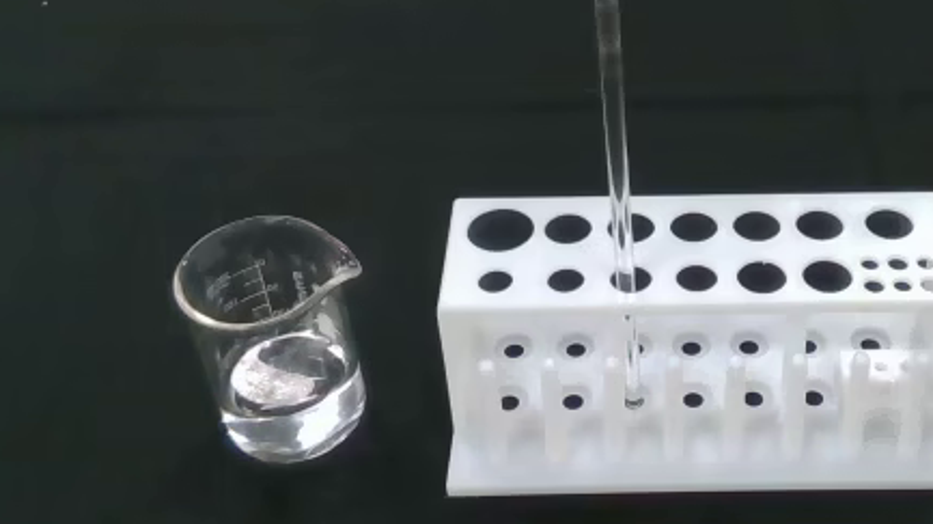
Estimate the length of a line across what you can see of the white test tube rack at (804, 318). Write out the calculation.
Actual span ≈ 13.2 cm
Edges: (703, 197), (707, 491)
Span in pixels = √((707 - 703)² + (491 - 197)²) = 294 px
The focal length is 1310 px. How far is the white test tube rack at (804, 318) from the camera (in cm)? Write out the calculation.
Distance from the camera = focal length · actual span / span in pixels = 1310 · 13.2 / 294 = 58.8 cm
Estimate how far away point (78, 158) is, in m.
0.767
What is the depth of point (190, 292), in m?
0.566
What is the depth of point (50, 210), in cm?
73.3
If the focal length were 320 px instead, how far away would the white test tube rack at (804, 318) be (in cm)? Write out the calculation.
Distance from the camera = focal length · actual span / span in pixels = 320 · 13.2 / 294 = 14.4 cm
